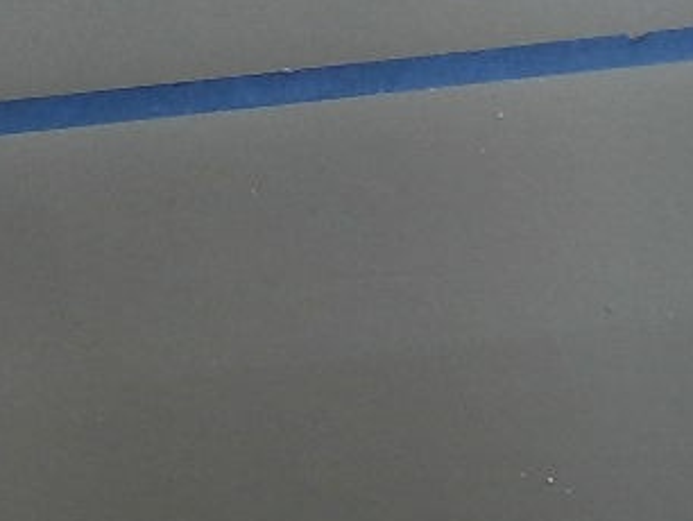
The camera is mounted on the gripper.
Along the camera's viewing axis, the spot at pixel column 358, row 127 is 31.1 cm out.
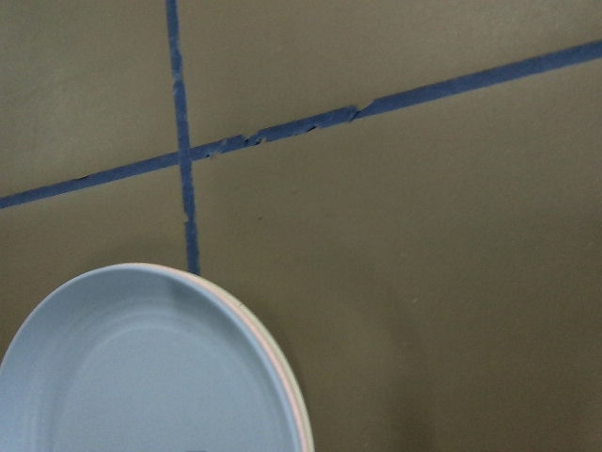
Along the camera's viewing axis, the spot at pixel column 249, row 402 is 25.9 cm out.
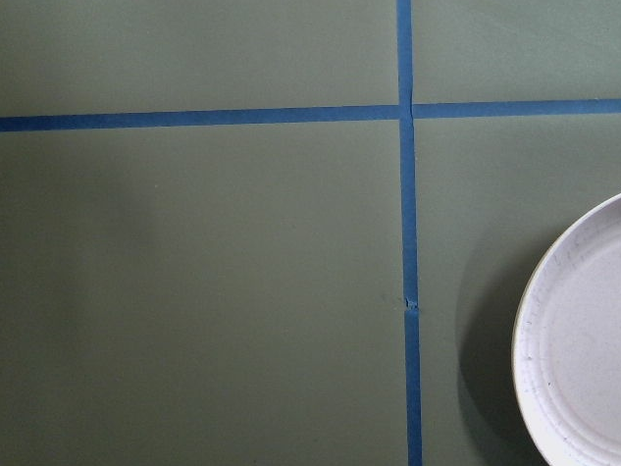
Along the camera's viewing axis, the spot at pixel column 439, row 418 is 32.1 cm out.
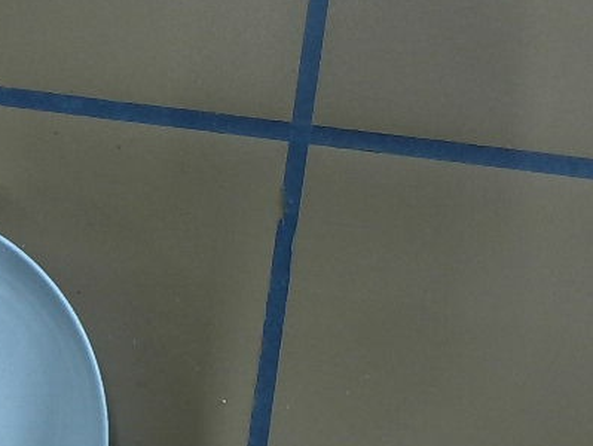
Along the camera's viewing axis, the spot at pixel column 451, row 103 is 35.8 cm out.
